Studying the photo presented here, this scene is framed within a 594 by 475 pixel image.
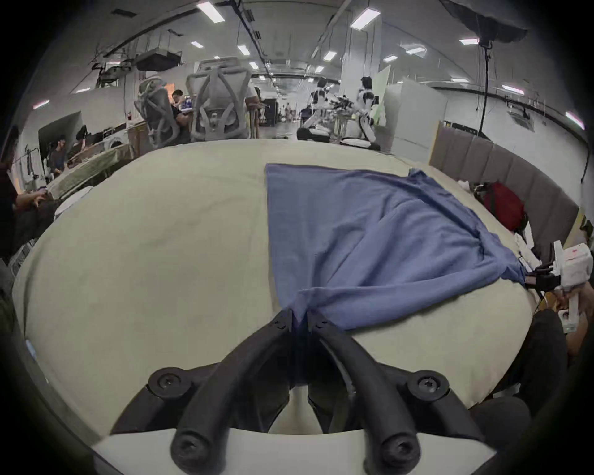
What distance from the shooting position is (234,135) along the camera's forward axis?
46.64 inches

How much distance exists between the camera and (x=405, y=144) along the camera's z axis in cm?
254.2

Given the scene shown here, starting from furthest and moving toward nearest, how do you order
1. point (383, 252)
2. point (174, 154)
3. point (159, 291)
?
point (174, 154) → point (383, 252) → point (159, 291)

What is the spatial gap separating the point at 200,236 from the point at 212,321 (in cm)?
12.1

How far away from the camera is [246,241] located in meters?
0.208

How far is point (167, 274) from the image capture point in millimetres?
153

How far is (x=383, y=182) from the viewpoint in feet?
1.326

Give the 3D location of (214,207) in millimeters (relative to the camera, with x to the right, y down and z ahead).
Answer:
(-135, -50, 264)

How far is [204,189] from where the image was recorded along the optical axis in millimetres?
320

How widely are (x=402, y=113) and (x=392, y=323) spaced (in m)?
3.500

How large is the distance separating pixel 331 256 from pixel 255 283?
8.4 centimetres

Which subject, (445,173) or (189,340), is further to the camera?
(445,173)

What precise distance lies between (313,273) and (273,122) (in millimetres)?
7297

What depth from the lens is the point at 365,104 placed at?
2170 millimetres

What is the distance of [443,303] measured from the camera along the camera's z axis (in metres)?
0.146

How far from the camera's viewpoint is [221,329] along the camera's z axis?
12.2 cm

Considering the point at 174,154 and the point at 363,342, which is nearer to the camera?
the point at 363,342

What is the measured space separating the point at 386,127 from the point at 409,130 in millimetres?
508

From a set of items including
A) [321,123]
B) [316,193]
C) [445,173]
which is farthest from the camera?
[321,123]

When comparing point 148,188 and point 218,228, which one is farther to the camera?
point 148,188

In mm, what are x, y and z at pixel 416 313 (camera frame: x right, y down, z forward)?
(116, 74, 138)

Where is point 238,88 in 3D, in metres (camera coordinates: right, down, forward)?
(-0.434, -1.107, 0.948)

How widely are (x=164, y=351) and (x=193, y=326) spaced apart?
3.5cm
